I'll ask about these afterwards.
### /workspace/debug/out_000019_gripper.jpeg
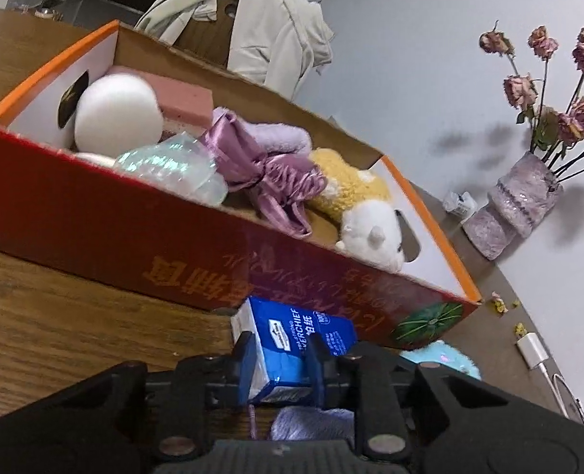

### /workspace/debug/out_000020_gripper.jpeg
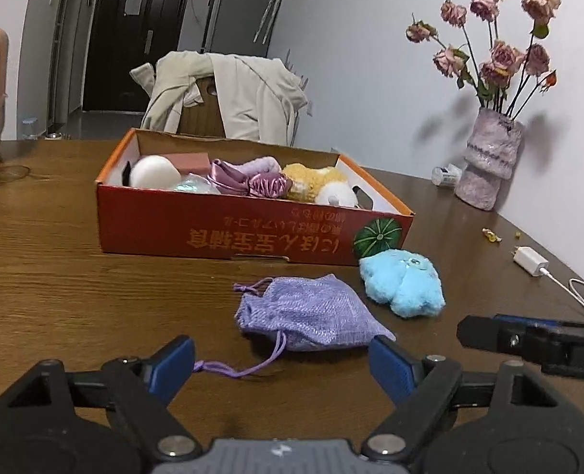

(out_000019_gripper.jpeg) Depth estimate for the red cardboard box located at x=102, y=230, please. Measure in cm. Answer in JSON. {"estimate_cm": 13.7}
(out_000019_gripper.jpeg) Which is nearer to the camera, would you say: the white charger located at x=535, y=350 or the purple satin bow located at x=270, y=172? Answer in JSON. {"estimate": "purple satin bow"}
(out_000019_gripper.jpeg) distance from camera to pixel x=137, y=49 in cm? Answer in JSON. {"estimate_cm": 27.4}
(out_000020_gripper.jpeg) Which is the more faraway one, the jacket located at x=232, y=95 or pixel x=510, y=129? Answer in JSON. {"estimate": "jacket located at x=232, y=95"}
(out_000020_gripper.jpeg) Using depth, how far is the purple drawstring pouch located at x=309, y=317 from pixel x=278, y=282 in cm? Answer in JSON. {"estimate_cm": 3.9}
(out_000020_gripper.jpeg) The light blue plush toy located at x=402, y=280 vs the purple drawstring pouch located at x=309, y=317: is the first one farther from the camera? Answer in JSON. {"estimate": true}
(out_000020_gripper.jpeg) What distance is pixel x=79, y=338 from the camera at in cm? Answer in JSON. {"estimate_cm": 21.6}
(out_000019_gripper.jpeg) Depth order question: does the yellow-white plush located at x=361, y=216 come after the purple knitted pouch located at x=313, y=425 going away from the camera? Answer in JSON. {"estimate": true}
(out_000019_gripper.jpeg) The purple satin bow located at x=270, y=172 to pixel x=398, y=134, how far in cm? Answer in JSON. {"estimate_cm": 100.2}
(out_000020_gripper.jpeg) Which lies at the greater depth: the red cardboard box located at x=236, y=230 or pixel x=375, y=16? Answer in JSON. {"estimate": "pixel x=375, y=16"}
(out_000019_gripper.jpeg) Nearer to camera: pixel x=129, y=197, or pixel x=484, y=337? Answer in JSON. {"estimate": "pixel x=129, y=197"}
